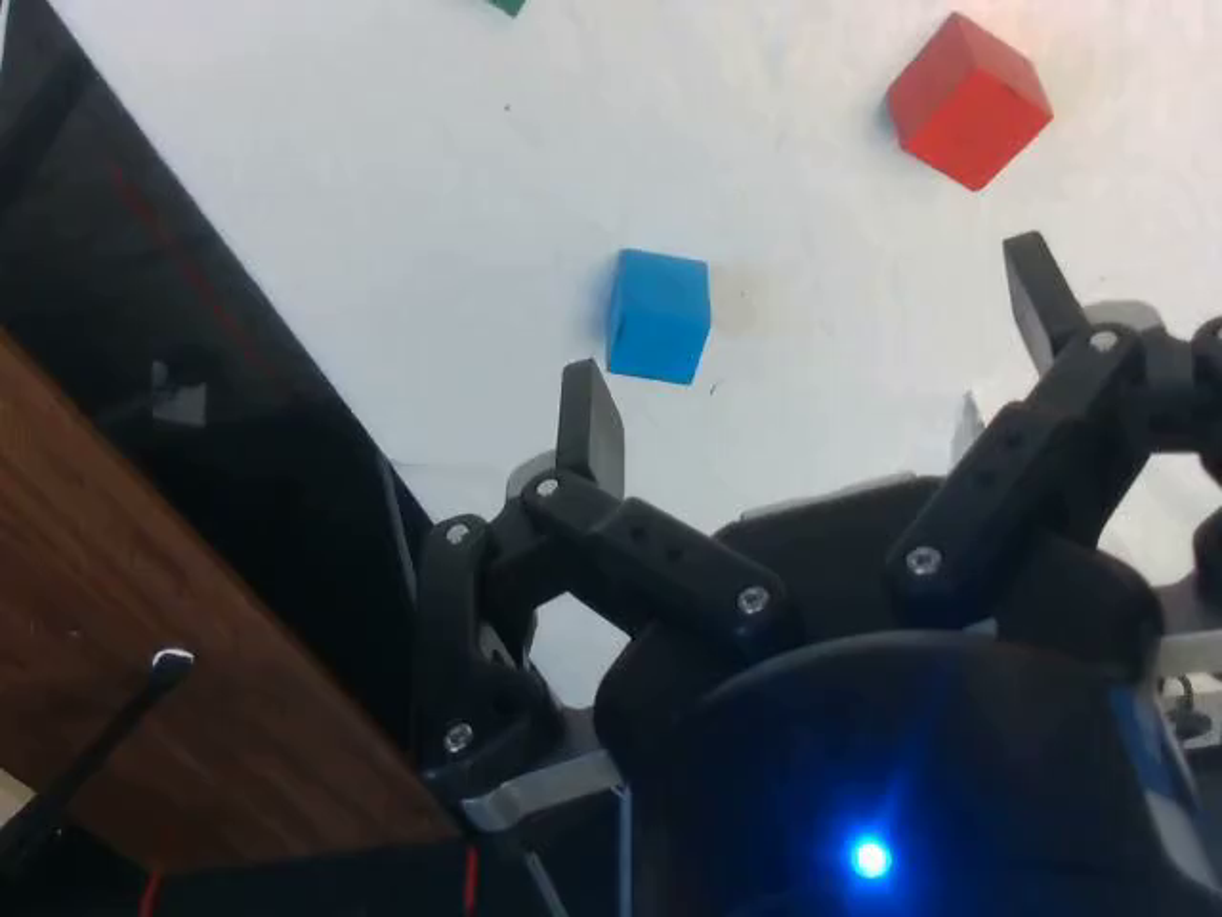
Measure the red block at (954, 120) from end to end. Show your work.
Real size: about 6.6 cm
Endpoints: (922, 159), (1015, 50)
Apparent size = sqrt((1015 - 922)^2 + (159 - 50)^2) = 143 px
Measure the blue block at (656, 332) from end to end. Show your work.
Real size: about 6.7 cm
Endpoints: (649, 377), (670, 256)
Apparent size = sqrt((670 - 649)^2 + (377 - 256)^2) = 123 px
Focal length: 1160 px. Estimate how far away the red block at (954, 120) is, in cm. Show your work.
Distance from the camera = focal length * real size / apparent size = 1160 * 6.6 / 143 = 53.5 cm
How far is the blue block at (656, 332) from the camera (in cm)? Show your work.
Distance from the camera = focal length * real size / apparent size = 1160 * 6.7 / 123 = 63.2 cm
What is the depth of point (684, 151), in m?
0.591
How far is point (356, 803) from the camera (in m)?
1.223
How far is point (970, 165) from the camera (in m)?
0.534
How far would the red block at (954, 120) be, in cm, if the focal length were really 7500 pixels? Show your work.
Distance from the camera = focal length * real size / apparent size = 7500 * 6.6 / 143 = 346.2 cm
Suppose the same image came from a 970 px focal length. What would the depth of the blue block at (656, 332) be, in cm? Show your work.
Distance from the camera = focal length * real size / apparent size = 970 * 6.7 / 123 = 52.8 cm
